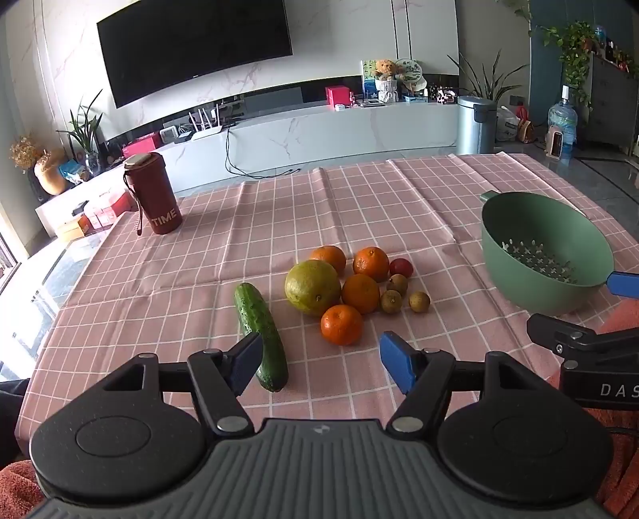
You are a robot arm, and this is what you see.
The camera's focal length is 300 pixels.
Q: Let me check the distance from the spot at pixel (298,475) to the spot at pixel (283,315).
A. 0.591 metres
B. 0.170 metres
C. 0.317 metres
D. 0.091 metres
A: C
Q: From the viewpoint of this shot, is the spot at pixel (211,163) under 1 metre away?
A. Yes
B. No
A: B
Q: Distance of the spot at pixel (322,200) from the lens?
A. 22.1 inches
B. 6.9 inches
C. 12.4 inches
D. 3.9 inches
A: A
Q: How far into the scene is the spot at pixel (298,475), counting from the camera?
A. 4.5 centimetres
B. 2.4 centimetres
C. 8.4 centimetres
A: A
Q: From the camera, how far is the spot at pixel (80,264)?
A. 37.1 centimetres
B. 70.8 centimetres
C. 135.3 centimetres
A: C
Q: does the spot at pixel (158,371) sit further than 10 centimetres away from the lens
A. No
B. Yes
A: A
